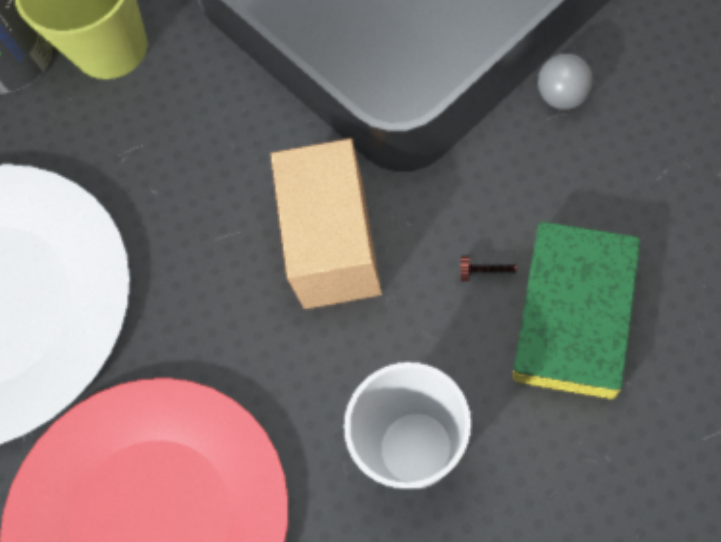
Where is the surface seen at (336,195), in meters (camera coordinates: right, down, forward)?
(-0.016, -0.052, 0.652)

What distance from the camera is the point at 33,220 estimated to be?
0.741 meters

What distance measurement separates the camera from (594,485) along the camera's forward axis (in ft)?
2.049

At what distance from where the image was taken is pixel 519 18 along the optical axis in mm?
763

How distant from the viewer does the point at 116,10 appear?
71.5 cm

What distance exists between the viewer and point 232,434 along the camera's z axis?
25.87 inches

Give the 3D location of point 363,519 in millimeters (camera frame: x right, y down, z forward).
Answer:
(2, 170, 636)

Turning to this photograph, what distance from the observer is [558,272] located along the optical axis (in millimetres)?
651

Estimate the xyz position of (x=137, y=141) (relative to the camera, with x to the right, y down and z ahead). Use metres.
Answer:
(-0.177, -0.103, 0.765)

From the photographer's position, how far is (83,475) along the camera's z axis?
2.186ft

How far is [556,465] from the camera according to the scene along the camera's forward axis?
0.632 meters

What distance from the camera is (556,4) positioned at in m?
0.690
